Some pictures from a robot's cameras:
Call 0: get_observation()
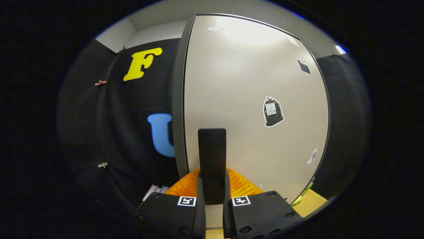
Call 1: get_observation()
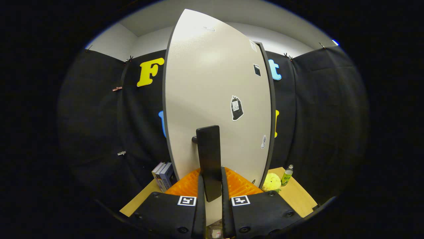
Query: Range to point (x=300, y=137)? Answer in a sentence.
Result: That's 82.1 cm.
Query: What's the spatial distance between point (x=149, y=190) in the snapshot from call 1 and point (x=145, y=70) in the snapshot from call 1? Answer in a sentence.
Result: I'd say 108.8 cm.
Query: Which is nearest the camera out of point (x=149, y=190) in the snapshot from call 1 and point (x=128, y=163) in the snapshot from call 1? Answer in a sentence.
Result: Point (x=149, y=190) in the snapshot from call 1 is the nearer one.
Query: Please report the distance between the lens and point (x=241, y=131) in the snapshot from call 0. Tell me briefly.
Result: About 14.5 cm.
